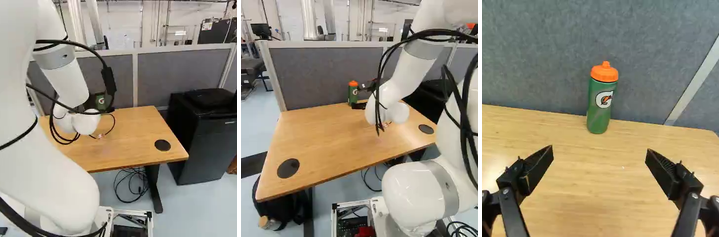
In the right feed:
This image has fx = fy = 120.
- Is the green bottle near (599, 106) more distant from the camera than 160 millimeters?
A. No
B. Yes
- B. Yes
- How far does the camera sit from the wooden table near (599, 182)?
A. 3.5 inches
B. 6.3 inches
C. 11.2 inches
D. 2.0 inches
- C. 11.2 inches
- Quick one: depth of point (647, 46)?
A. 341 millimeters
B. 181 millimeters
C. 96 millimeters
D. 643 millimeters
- A. 341 millimeters
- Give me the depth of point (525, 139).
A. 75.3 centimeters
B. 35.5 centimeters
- B. 35.5 centimeters
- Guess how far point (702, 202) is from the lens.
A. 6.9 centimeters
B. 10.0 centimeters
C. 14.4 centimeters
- B. 10.0 centimeters
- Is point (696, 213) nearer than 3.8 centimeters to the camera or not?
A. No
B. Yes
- A. No
